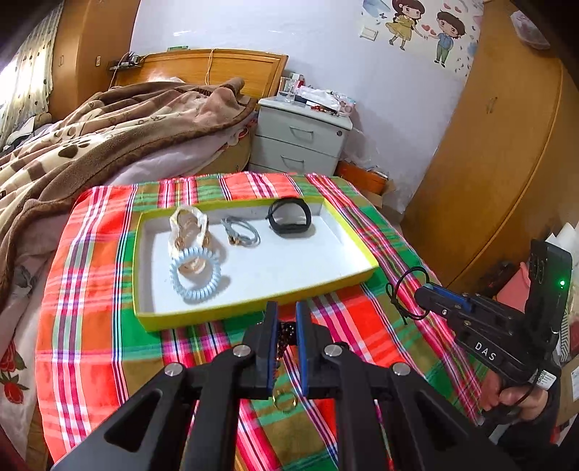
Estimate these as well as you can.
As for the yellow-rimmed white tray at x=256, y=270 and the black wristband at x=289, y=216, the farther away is the black wristband.
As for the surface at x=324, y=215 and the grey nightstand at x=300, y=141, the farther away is the grey nightstand at x=300, y=141.
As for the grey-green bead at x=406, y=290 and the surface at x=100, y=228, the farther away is the grey-green bead at x=406, y=290.
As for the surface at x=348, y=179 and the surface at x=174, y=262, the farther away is the surface at x=348, y=179.
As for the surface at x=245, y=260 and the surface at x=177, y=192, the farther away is the surface at x=177, y=192.
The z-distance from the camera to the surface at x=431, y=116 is 38.0 inches.
